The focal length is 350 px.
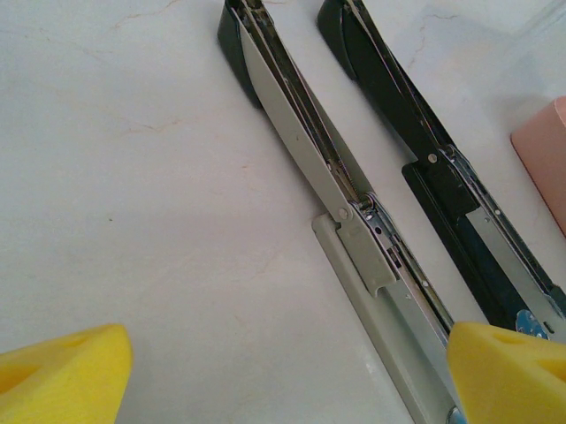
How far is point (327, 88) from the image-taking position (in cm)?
24.0

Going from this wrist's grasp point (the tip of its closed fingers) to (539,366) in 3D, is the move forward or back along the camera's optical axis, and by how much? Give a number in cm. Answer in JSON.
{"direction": "back", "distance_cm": 2.6}

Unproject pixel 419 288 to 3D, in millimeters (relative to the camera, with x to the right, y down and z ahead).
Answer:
(66, 37, 167)

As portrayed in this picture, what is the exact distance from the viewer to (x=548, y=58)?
435mm

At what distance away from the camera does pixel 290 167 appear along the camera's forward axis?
20.1 cm

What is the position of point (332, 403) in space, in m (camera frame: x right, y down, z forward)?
(0.022, 0.088, 0.159)

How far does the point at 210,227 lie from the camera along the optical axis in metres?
0.167

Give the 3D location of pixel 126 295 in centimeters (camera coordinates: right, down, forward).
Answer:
(-6.4, 3.4, 14.1)

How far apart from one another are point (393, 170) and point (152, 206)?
15.8 centimetres

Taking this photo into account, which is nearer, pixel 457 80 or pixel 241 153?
pixel 241 153

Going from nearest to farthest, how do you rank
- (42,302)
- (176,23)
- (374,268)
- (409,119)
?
(42,302), (374,268), (176,23), (409,119)

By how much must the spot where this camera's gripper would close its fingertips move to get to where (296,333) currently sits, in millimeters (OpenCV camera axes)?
(5, 23, 71)

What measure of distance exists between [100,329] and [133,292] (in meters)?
0.059

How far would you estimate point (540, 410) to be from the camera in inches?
2.43

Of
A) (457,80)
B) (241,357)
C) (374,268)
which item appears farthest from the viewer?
(457,80)

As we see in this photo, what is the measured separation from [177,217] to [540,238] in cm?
28.5

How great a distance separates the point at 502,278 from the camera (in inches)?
8.54

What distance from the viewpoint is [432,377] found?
175 mm

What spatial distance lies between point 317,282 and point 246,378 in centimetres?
5.8

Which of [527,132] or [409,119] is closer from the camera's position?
[409,119]

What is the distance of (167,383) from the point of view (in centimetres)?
13.5

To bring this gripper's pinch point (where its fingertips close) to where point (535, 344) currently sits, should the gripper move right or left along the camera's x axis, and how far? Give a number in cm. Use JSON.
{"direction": "right", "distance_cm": 5.4}

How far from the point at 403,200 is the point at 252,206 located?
0.107 meters

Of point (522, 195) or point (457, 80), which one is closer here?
point (522, 195)

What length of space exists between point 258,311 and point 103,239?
0.244ft

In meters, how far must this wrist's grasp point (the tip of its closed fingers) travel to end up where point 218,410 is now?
0.070

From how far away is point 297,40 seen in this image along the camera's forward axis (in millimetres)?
247
